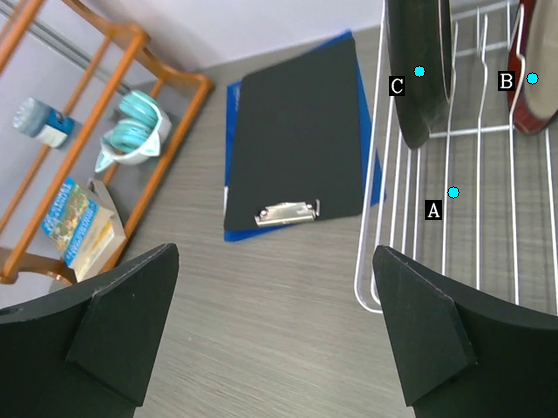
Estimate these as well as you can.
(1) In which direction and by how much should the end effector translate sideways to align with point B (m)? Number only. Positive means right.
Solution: 0.255
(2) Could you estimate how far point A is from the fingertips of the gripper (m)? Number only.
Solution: 0.310
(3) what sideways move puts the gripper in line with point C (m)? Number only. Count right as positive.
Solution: 0.111
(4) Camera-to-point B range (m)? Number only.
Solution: 0.339
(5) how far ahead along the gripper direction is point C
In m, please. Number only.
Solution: 0.172
